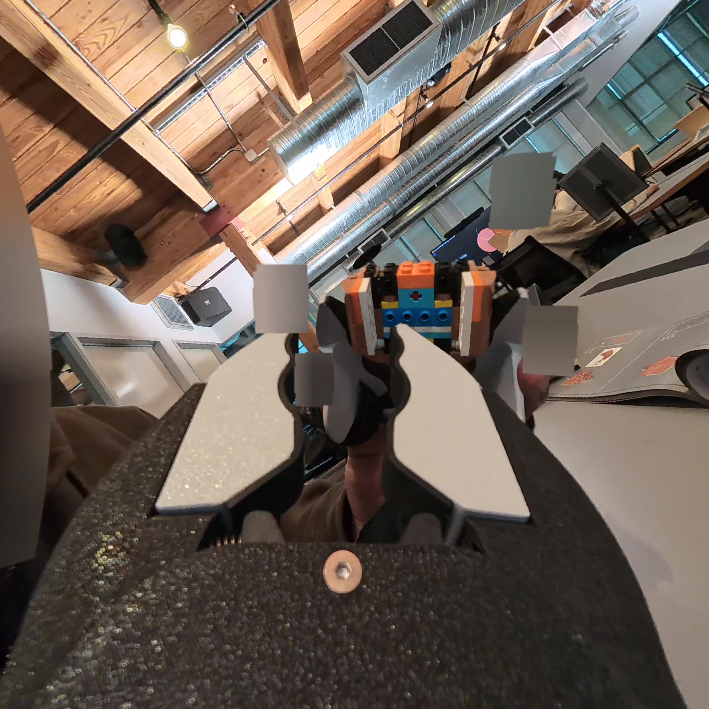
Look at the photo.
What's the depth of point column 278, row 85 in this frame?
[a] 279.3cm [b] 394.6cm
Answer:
[a] 279.3cm
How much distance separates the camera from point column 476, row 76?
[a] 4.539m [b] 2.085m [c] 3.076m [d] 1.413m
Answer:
[a] 4.539m
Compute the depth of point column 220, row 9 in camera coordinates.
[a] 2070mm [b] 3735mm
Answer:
[a] 2070mm
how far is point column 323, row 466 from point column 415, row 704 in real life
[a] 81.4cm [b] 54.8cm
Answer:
[b] 54.8cm
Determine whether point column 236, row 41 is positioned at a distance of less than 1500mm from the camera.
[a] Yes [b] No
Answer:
[b] No
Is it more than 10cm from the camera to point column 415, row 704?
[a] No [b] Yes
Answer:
[a] No
